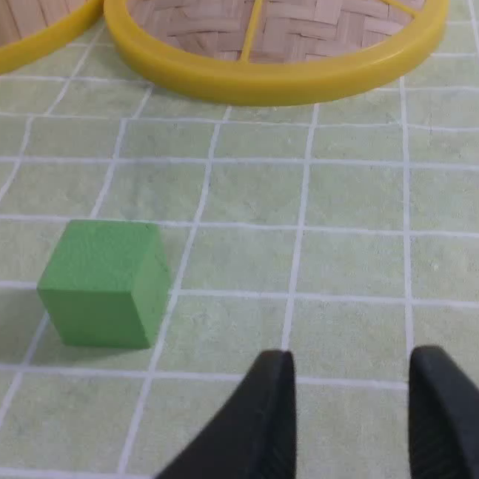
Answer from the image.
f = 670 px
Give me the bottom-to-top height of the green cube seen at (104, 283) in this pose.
I'd say 0.035 m.
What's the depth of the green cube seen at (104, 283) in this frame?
The depth is 0.237 m.
